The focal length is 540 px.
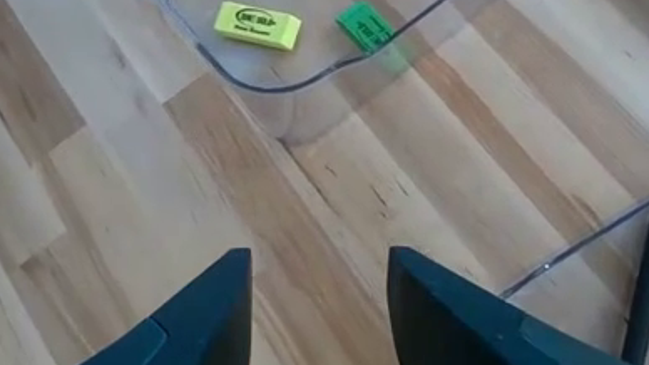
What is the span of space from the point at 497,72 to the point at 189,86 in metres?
0.18

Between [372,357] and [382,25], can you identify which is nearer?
[372,357]

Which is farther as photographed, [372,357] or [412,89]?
[412,89]

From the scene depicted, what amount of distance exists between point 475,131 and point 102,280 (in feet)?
0.76

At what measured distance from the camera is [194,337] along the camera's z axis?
2.63 inches

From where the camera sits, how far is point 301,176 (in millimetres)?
315

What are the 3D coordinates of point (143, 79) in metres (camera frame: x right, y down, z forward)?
(-0.114, -0.064, 0.329)

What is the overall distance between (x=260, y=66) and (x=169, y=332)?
27.9 centimetres

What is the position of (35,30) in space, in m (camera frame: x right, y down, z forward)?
(-0.189, -0.099, 0.337)

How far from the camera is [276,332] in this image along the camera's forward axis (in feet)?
0.97

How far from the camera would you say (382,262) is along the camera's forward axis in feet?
1.00

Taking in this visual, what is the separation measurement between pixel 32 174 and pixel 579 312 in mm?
321

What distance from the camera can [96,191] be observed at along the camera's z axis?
31.3cm

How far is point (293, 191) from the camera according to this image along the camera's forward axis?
0.31 meters

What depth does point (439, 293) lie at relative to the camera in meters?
0.09

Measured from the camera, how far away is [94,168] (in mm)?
316

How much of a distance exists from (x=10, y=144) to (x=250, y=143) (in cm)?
15.1

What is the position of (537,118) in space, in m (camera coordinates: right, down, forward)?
(0.121, -0.037, 0.322)

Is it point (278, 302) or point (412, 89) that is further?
point (412, 89)

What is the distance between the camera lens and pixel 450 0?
33.9 cm

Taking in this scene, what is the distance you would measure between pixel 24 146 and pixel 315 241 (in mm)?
190
